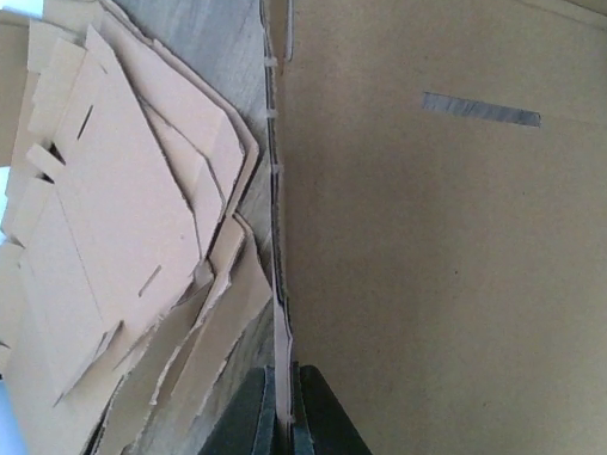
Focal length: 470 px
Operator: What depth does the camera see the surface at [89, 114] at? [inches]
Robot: 18.3 in from the camera.
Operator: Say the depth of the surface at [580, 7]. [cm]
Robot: Depth: 18.1 cm.
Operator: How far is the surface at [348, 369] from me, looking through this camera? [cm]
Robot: The surface at [348, 369] sits about 14.4 cm away.
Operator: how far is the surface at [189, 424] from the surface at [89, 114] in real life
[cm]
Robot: That's roughly 31.9 cm.
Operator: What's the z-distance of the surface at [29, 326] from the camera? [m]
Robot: Close to 0.608 m.
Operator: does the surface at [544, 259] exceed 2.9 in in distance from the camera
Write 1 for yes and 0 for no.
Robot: 1
